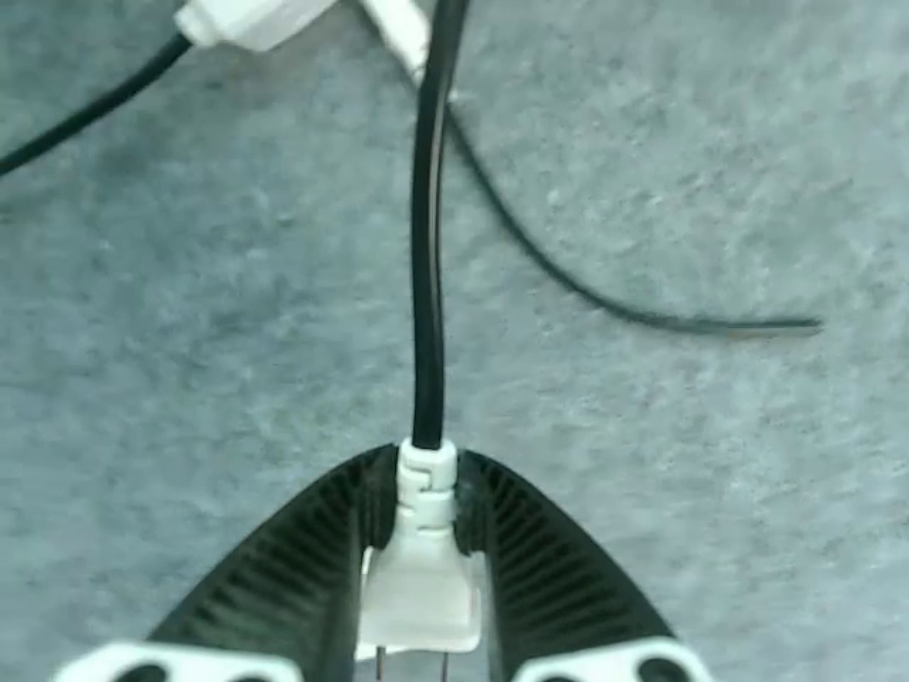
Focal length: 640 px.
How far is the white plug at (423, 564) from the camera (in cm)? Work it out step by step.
Real size ≈ 3.6 cm
Opposite edges: (419, 650), (430, 451)
Size in the image = √((430 − 419)² + (650 − 451)²) = 199 px
Depth = focal length × real size ÷ size in the image = 640 × 3.6 ÷ 199 = 11.6 cm
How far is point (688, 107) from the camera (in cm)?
16.8
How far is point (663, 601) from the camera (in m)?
0.198
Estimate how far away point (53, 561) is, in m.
0.221
